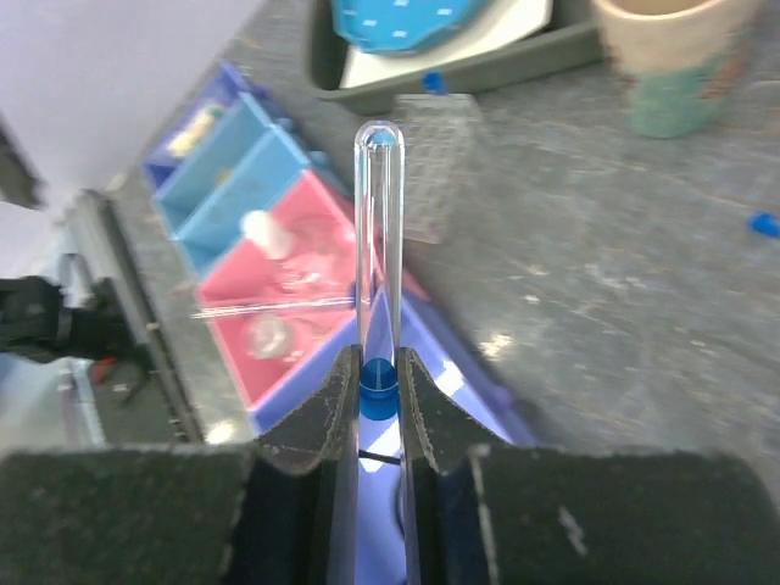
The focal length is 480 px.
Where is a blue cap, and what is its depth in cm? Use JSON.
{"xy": [378, 374], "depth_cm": 13.7}
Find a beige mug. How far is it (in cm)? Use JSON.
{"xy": [675, 51], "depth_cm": 27.3}
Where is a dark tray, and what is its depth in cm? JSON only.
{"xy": [567, 45], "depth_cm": 37.7}
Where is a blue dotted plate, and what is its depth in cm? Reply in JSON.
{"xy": [383, 27], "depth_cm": 48.1}
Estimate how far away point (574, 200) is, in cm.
38.8
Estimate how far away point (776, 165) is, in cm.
32.6
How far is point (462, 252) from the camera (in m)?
0.425
